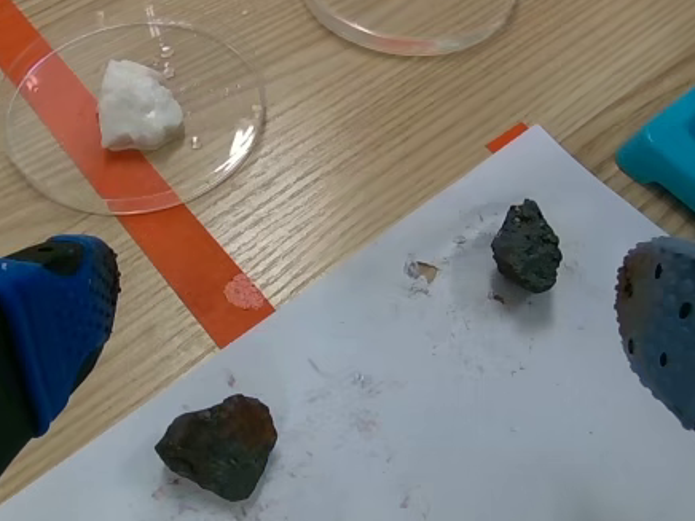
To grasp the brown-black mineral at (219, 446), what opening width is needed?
It's about 2.5 cm across.
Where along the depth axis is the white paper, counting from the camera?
The depth is 15.8 cm.
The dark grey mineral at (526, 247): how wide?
Roughly 1.8 cm.
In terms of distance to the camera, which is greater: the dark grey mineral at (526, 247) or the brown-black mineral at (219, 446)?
The farther one is the dark grey mineral.
